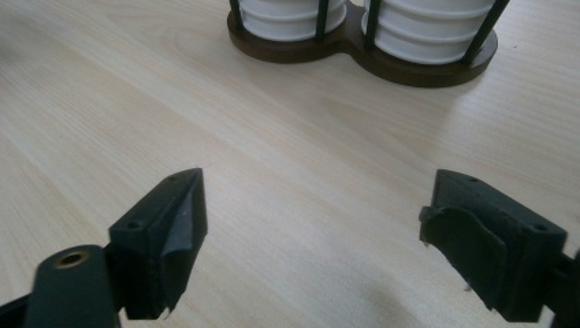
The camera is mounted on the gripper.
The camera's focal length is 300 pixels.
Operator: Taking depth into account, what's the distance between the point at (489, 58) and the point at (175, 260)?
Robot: 22.3 cm.
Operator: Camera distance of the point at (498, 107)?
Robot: 18.6 cm.
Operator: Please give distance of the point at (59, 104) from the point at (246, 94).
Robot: 13.4 cm.
